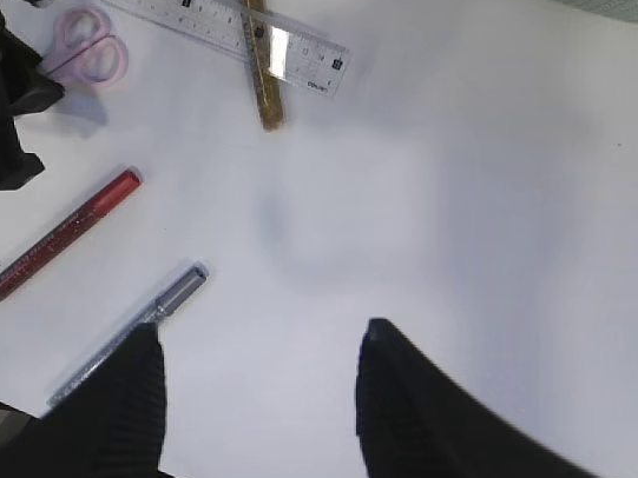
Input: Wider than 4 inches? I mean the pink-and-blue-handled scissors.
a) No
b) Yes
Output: a)
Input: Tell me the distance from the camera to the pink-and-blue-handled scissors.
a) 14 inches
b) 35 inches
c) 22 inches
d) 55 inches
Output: a)
